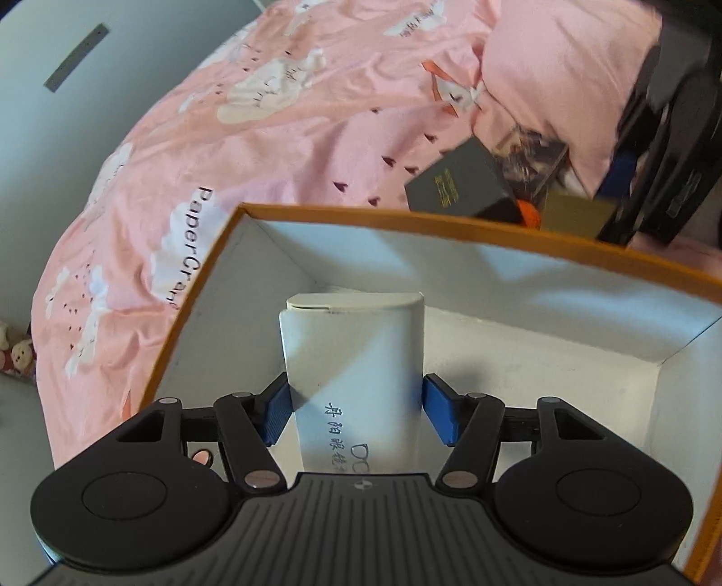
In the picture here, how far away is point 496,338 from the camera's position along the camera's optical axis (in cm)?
20.8

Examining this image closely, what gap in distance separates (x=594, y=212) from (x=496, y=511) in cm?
17.3

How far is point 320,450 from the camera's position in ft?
0.414

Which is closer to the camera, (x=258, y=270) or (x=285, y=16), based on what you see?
(x=258, y=270)

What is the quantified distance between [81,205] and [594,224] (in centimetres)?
206.7

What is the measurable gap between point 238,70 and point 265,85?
11.9 cm

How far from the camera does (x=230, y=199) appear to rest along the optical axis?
0.336 metres

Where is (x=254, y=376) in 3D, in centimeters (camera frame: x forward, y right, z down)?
(24.7, -8.3, 6.0)

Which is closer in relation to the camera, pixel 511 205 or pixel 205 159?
pixel 511 205

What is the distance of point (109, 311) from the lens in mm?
397

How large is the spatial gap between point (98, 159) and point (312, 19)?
1441mm

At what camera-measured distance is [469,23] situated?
33.7 centimetres

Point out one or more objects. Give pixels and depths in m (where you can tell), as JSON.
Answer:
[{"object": "white case", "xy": [352, 361], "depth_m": 0.117}, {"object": "orange box", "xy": [406, 217]}]

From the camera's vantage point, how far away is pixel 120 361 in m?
0.345

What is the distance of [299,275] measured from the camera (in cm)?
25.8

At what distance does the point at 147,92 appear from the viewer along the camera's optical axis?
127.1 cm

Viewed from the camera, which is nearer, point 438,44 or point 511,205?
point 511,205

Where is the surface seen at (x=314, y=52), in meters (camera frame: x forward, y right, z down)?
(0.488, -0.085, -0.451)
